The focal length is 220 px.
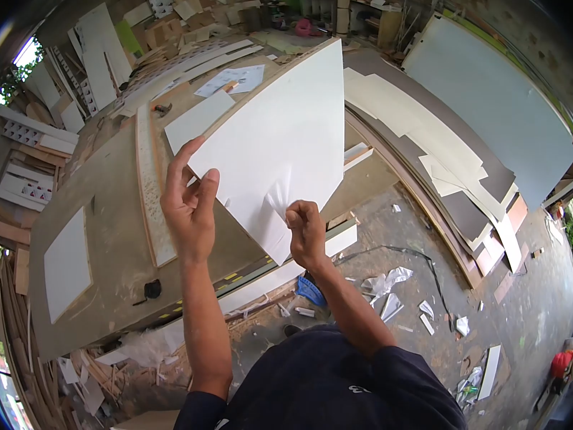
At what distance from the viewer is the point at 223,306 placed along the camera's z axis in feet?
4.207

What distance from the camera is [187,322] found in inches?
11.28

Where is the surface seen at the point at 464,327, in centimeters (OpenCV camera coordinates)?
(128.7, 77.9, 104.6)

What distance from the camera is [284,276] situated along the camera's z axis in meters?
1.328

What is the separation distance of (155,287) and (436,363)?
5.480 feet

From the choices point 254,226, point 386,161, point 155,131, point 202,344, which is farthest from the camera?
point 386,161

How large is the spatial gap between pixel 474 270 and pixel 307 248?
1623 mm

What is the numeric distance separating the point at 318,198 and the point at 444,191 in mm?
1407

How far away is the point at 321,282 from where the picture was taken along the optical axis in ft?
1.312

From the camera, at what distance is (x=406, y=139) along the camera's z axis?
1.620 meters

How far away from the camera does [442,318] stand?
3.666 feet

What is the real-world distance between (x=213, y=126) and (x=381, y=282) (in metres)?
1.340

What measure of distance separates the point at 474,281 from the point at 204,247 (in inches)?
70.74

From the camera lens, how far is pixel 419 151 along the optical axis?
1.557 metres

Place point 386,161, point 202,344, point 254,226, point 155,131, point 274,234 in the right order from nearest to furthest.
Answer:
point 202,344 < point 254,226 < point 274,234 < point 155,131 < point 386,161

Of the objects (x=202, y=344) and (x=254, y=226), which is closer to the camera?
(x=202, y=344)

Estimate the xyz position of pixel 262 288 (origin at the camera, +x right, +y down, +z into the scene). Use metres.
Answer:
(-0.147, 0.454, 1.314)

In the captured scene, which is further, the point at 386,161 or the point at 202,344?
the point at 386,161

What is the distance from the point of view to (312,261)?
1.247ft

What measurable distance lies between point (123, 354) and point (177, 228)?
66.14 inches

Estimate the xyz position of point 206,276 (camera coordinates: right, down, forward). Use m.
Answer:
(-0.113, 0.085, 0.288)

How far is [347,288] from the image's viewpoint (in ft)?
1.259
